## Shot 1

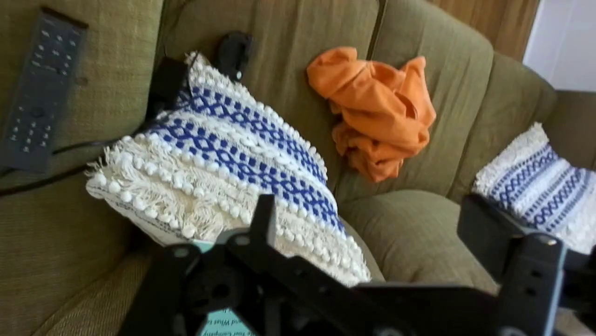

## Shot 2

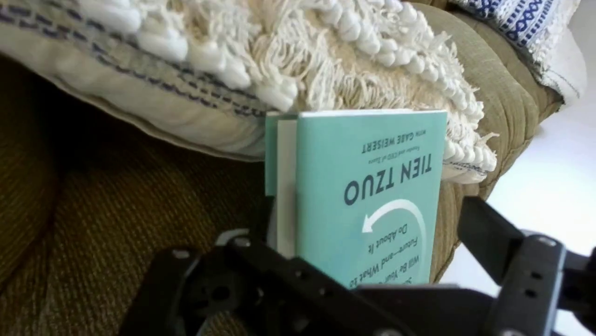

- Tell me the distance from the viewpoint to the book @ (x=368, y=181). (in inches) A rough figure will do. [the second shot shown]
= 8
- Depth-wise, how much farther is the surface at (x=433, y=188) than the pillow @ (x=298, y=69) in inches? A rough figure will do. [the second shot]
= 4
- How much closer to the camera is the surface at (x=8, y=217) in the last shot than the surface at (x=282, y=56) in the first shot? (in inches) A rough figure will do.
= 25
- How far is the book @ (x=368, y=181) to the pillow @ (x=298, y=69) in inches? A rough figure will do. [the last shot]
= 3
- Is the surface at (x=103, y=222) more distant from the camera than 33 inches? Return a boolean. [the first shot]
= false
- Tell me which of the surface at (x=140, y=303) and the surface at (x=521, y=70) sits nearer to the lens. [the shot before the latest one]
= surface at (x=140, y=303)
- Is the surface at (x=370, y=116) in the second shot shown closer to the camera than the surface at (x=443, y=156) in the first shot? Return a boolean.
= true
